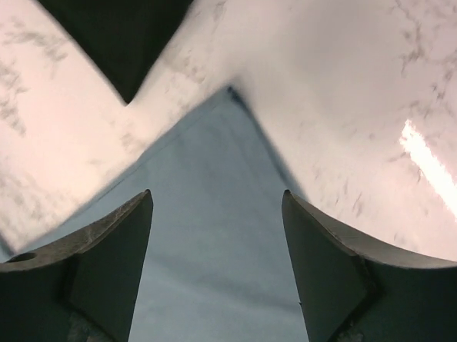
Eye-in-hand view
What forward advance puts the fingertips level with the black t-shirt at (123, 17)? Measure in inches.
5.1 inches in the pointing direction.
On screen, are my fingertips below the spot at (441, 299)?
No.
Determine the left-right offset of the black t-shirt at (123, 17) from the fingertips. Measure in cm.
6.5 centimeters to the left to line up with the black t-shirt at (123, 17).
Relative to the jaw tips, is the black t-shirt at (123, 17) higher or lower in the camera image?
The black t-shirt at (123, 17) is higher in the camera image.
